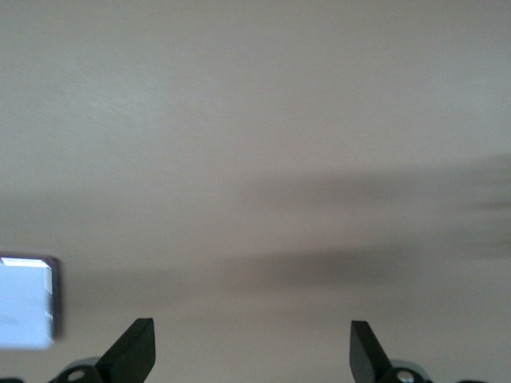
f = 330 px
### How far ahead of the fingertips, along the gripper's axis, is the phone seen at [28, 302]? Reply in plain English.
Approximately 0.147 metres.

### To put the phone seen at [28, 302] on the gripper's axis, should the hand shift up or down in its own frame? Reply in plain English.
Shift down.

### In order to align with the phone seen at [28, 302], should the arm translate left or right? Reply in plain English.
The answer is left.

